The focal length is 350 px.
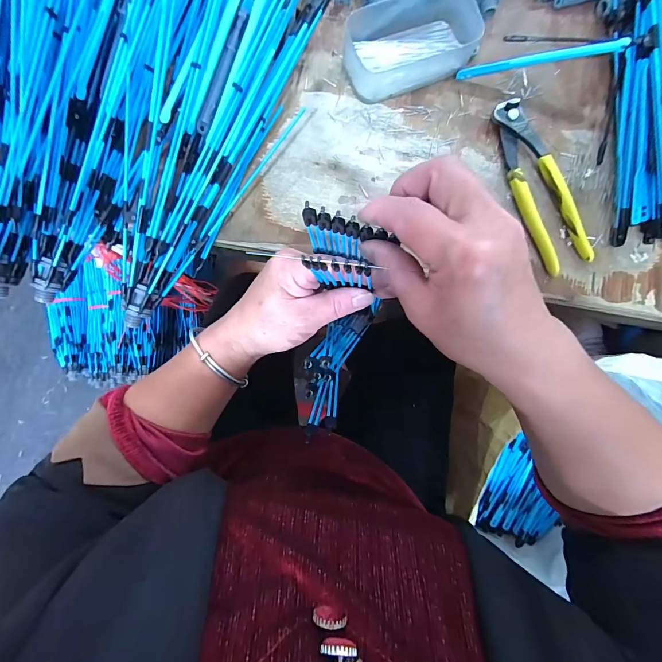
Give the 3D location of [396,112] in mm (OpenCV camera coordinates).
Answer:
(62, -210, 336)

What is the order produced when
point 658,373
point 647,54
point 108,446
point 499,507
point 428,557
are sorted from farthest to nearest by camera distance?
point 499,507, point 658,373, point 647,54, point 108,446, point 428,557

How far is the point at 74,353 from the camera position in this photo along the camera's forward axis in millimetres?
764

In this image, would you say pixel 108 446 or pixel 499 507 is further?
pixel 499 507

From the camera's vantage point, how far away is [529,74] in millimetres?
350

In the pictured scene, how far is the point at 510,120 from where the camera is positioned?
32.9 centimetres

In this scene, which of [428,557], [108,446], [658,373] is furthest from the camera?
[658,373]

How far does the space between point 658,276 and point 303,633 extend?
42.0cm

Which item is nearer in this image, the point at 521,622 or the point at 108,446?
the point at 521,622

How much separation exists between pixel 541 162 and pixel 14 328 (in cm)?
138.6

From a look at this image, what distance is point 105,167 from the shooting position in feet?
0.937

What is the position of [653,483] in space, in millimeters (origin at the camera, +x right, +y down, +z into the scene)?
(191, 90, 208)

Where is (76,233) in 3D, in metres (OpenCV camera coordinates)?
(-0.206, -0.079, 0.285)

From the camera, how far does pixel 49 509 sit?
0.237 m

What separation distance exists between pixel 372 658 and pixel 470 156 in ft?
1.244

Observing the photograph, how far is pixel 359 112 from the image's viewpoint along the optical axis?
1.100ft

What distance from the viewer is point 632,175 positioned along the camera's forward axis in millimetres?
324

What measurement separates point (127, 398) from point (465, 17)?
17.08 inches

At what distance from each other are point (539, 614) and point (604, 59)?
1.602ft

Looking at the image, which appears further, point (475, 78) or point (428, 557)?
point (475, 78)

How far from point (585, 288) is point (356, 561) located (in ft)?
1.041

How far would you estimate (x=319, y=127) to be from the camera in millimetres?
332

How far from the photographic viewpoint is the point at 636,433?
0.705 feet
